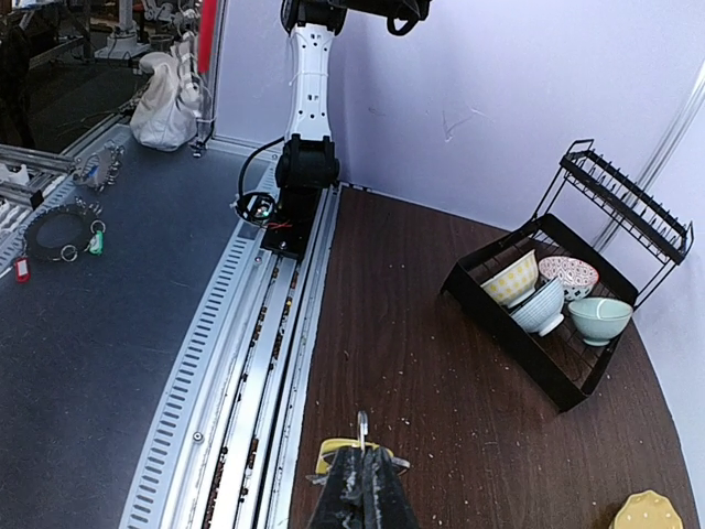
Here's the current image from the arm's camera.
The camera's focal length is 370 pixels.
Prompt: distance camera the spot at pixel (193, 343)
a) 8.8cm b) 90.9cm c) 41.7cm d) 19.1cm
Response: c

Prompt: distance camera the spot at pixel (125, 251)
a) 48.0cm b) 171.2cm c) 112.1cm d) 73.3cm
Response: a

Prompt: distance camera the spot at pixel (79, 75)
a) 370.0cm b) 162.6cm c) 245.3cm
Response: c

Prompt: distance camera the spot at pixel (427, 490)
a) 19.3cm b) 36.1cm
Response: b

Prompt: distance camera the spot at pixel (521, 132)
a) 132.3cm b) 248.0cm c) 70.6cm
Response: c

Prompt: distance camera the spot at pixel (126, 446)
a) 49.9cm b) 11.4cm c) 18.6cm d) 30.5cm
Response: d

